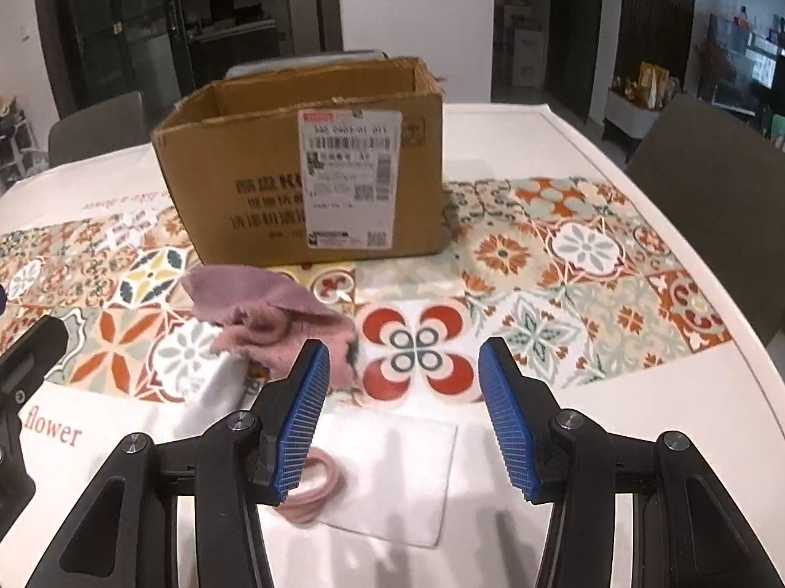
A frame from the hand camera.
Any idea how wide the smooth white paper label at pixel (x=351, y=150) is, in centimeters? I'd put it at 7.3 centimeters.
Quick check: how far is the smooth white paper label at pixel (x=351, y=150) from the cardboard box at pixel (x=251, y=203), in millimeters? roughly 94 millimeters
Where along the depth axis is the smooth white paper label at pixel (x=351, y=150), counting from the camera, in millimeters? Maybe 268 millimeters.
